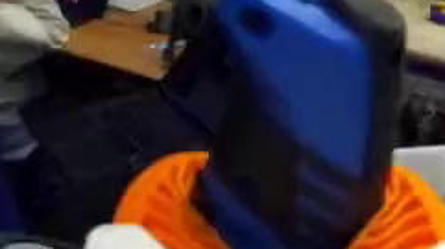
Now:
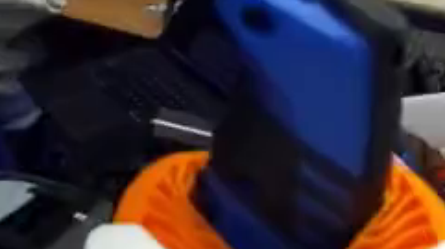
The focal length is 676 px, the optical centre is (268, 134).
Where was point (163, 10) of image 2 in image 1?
[163, 49]
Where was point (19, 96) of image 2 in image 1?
[17, 127]
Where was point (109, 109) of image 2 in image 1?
[110, 153]
